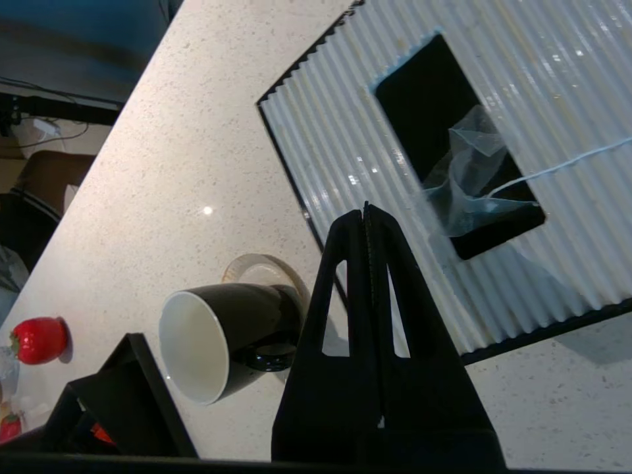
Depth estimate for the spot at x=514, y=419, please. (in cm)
27

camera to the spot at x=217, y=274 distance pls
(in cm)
45

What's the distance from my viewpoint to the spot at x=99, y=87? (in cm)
178

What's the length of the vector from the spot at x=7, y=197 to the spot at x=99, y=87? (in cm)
69

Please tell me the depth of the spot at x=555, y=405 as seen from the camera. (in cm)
25

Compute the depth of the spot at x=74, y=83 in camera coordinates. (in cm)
171

